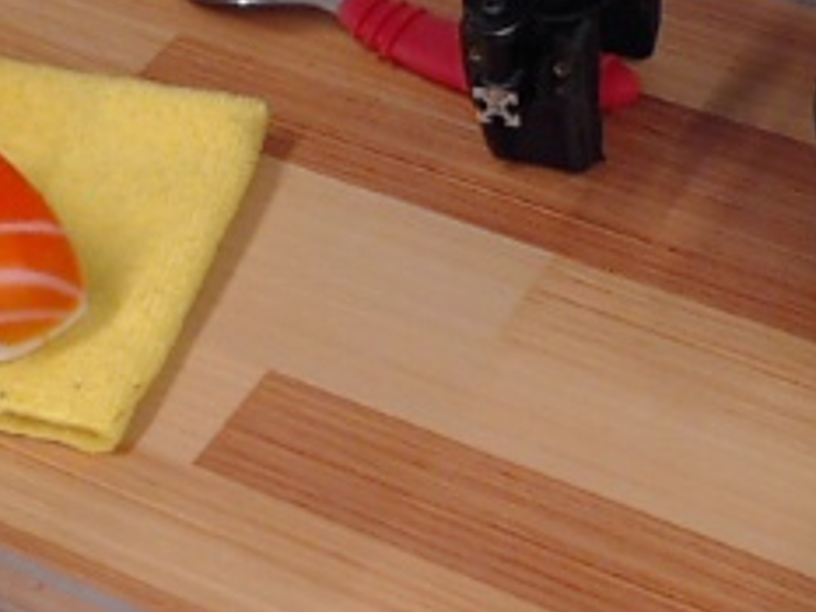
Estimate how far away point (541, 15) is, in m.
0.467
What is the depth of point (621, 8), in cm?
53.1
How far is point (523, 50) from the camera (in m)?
0.470
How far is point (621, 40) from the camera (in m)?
0.539
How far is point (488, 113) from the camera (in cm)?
46.7
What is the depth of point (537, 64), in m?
0.469
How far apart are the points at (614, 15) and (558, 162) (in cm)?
4.9
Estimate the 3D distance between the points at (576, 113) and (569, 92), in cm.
0.6
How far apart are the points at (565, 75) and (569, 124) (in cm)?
1.6
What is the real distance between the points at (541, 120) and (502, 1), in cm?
5.0
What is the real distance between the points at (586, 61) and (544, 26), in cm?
1.3
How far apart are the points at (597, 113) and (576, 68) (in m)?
0.024
